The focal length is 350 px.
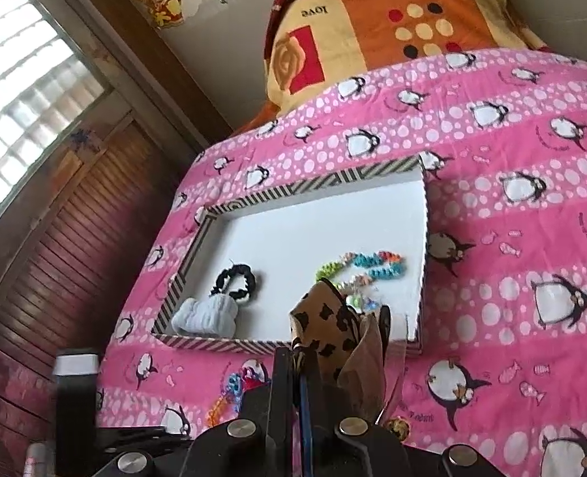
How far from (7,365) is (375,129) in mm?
728

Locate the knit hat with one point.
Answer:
(208, 313)

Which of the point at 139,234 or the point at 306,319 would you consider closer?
the point at 306,319

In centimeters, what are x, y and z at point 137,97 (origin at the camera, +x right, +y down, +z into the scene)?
(-40.3, -37.9, 79.8)

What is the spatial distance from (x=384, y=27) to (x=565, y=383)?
629mm

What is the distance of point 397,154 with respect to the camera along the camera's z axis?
454mm

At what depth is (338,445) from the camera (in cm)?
7.2

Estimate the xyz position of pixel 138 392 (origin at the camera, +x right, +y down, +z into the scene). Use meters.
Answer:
(-0.205, 0.200, 0.396)

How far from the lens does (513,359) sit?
0.723ft

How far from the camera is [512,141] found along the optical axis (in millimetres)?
356

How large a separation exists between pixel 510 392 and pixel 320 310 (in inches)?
7.52

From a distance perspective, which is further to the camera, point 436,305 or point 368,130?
point 368,130

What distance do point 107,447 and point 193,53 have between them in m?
0.96

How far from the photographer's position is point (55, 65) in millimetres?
596

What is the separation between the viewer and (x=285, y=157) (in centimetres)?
57.7

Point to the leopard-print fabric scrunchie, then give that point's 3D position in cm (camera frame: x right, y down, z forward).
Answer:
(334,326), at (1.5, 3.3, 12.8)

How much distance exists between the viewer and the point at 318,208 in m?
0.46

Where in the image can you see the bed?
(566, 377)

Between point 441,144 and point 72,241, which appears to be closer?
point 441,144

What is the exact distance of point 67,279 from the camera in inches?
22.87
